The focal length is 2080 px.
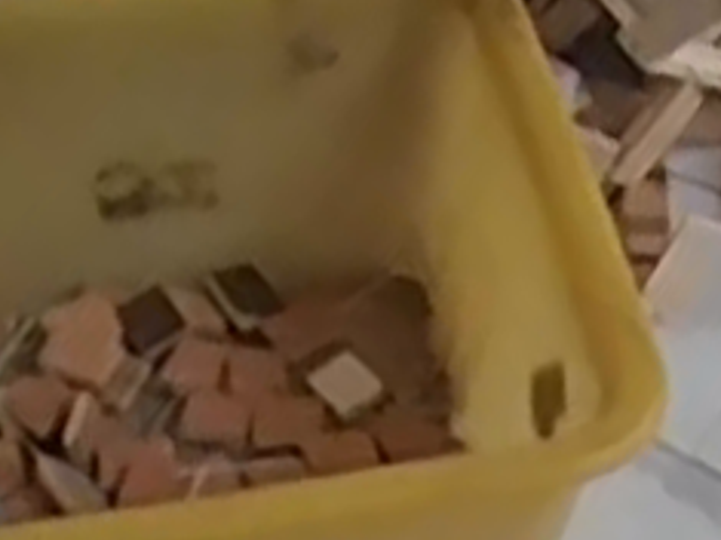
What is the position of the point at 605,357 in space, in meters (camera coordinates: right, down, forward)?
(0.069, 0.025, 0.585)

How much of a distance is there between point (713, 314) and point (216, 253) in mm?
186

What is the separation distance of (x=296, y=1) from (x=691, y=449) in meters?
0.209

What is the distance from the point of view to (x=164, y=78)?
74.7 centimetres

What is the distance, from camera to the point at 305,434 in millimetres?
713

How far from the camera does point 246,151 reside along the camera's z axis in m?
0.763

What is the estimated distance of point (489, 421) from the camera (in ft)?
2.271

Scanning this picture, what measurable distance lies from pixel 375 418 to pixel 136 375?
0.282 ft

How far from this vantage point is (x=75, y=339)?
2.439 feet

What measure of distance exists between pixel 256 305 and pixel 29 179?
9.2cm

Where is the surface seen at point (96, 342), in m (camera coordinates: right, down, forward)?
(-0.091, 0.025, 0.740)

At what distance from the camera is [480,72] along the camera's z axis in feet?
2.337

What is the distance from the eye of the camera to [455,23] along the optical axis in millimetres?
727

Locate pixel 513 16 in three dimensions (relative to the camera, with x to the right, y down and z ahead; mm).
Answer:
(51, -85, 693)

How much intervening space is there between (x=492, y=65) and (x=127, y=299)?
0.166 meters

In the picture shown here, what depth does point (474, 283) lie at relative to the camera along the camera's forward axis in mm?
718

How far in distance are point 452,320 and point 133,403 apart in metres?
0.113

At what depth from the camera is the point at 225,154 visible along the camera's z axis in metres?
0.763
